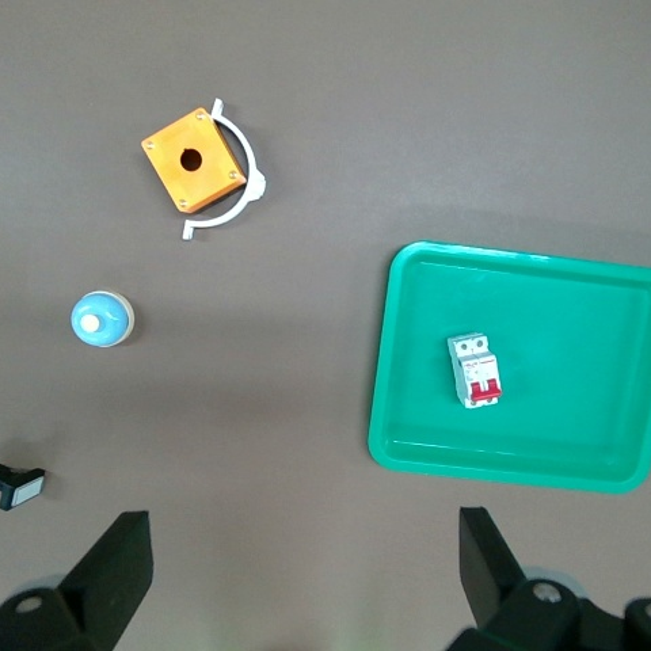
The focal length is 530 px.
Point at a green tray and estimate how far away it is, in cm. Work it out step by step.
Location: (582, 331)
Opposite edges: (513, 481), (541, 255)
Apparent size = √((541 − 513)² + (481 − 255)²) = 228 px
Actual size ≈ 26.0 cm
Depth = focal length × actual size ÷ apparent size = 530 × 26.0 ÷ 228 = 60.4 cm
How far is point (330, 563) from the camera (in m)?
0.653
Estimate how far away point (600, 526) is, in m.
0.646
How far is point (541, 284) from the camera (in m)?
0.597
